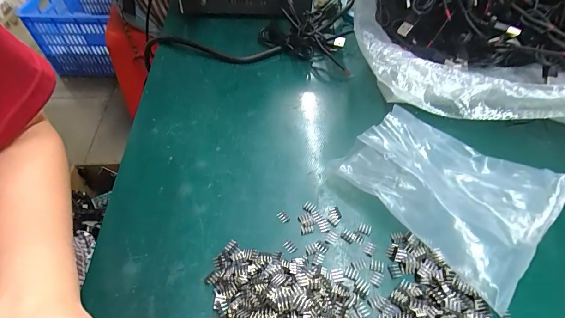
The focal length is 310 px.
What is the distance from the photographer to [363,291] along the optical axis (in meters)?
0.219

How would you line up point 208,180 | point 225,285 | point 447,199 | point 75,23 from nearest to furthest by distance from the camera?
point 225,285, point 447,199, point 208,180, point 75,23

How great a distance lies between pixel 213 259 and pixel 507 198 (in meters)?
0.227

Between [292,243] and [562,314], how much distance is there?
7.54 inches

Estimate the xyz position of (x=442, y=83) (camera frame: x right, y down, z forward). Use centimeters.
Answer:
(16.0, -7.5, 32.0)

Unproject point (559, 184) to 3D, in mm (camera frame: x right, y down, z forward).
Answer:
(218, 21, 251)

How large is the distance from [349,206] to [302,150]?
0.230 feet

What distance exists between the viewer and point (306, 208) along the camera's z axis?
0.261 meters

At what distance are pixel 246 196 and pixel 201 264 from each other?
0.220 ft

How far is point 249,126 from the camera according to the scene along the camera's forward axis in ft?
1.047

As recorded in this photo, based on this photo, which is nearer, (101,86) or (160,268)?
(160,268)

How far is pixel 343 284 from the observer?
8.74 inches

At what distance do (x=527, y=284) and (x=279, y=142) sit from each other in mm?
224

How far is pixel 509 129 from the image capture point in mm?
340

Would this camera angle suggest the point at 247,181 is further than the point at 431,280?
Yes

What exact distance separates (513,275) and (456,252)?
37 millimetres

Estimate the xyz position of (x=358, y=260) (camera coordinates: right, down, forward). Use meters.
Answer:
(0.058, 0.078, 0.235)

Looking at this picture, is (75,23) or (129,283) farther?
(75,23)

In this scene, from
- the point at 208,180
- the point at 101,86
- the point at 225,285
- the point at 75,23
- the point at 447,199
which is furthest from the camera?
the point at 101,86

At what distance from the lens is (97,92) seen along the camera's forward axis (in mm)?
1337

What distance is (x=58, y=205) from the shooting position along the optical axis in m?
0.210

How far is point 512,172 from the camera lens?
26.7 centimetres

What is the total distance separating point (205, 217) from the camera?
25.2 centimetres
